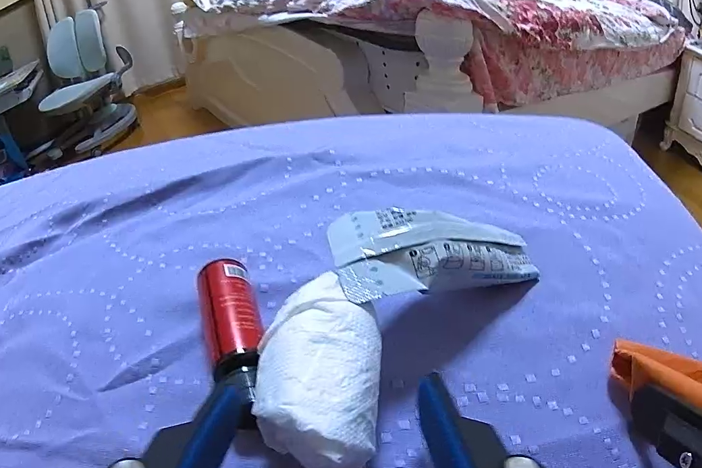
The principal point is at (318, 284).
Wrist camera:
pos of the soft white tissue roll relative to cam, x forward, y left, z up, in centimeters

(10.7, 0.1, -2.5)

Using the camera axes x forward, y left, z up, what are the x, y, z coordinates of the crinkled printed packet in centimeters?

(13.6, -3.8, 1.0)

Estimate the offset from the camera to the glossy red cylinder in centimeters, expressed along x forward, y left, z up.

(15.1, 3.5, -1.1)

